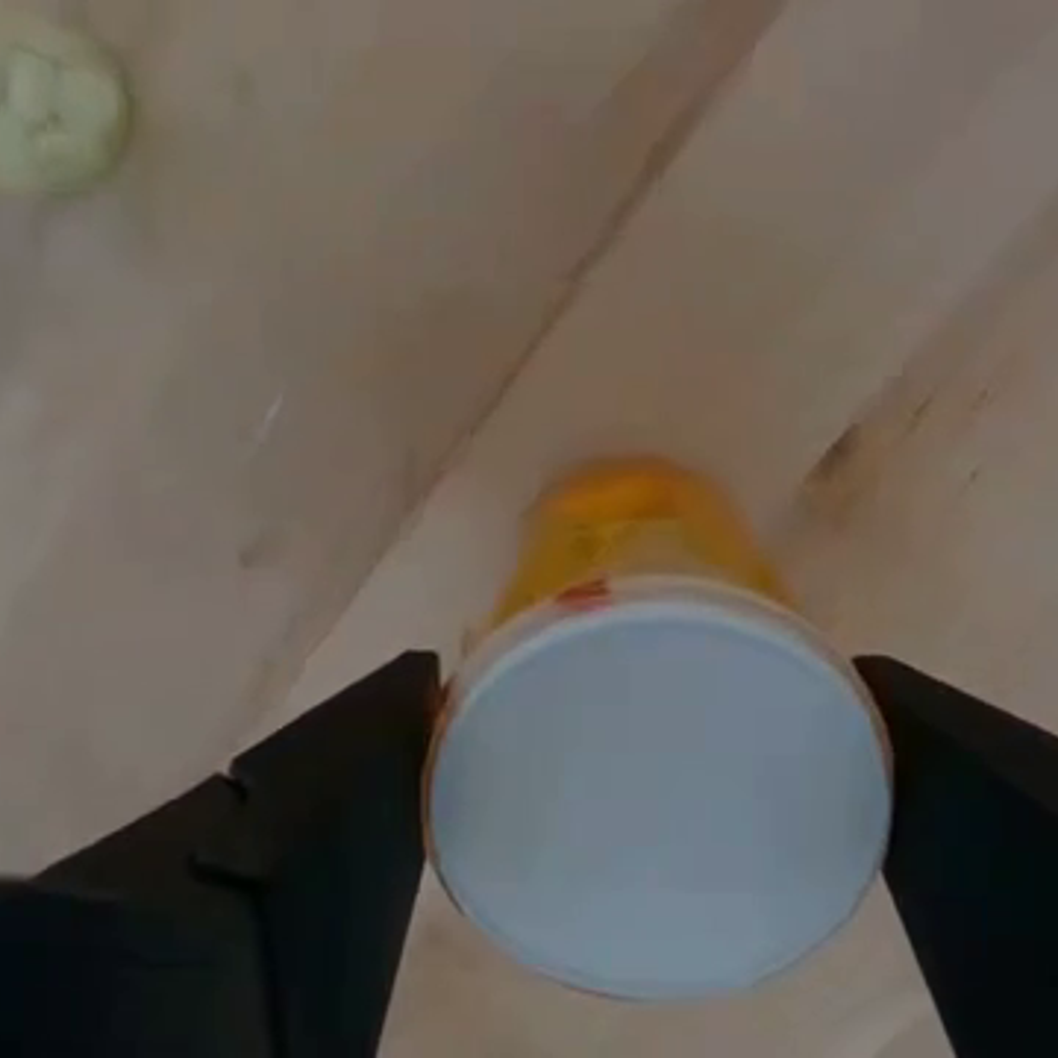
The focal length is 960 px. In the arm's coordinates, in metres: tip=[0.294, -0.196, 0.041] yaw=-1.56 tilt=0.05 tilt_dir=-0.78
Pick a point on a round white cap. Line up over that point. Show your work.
Round white cap: pixel (650, 771)
Where the gripper would land: (659, 704)
Error right in the picture ≈ -0.002 m
Error up in the picture ≈ 0.001 m
Picture right, in the arm's axes = (cos(yaw), sin(yaw)) = (cos(-1.56), sin(-1.56)) = (0.011, -1.000)
Picture up, in the arm's axes = (-sin(yaw), cos(yaw)) = (1.000, 0.011)
Move = error right × picture right + error up × picture up = -0.002 × (0.011, -1.000) + 0.001 × (1.000, 0.011) = (0.001, 0.002) m
New position = tip + move = (0.294, -0.196) + (0.001, 0.002) = (0.295, -0.194) m
Length of the move = √(0.001² + 0.002²) = 0.002 m
Lined up already (within 0.02 m)? 0.002 < 0.02, so yes
